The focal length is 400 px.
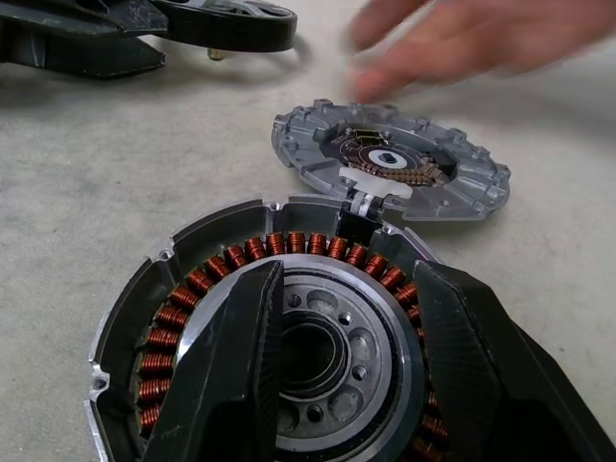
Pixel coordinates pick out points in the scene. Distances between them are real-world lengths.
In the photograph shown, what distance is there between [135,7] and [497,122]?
182 millimetres

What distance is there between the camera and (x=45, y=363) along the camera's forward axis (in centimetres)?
10.8

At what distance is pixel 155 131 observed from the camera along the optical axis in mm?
172

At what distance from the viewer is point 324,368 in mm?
95

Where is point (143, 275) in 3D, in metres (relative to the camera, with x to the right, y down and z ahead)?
(-0.042, 0.011, 0.099)

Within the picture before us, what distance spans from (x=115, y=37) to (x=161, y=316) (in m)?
0.13

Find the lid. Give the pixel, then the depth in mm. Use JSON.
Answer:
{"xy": [391, 161], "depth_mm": 156}

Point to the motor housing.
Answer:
(287, 342)

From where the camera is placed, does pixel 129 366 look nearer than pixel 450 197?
Yes

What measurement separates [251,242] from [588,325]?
11.7 centimetres

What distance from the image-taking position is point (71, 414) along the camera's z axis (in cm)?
10.1

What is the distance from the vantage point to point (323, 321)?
101 millimetres

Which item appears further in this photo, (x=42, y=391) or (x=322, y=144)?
(x=322, y=144)

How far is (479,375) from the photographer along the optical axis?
65 millimetres

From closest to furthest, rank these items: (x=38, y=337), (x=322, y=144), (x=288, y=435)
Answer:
(x=288, y=435) < (x=38, y=337) < (x=322, y=144)

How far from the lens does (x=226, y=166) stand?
0.537 feet

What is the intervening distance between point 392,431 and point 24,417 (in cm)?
9.3

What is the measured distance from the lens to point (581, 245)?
15.6 centimetres

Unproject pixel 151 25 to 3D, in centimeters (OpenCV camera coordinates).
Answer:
(-6.9, -9.0, 17.0)
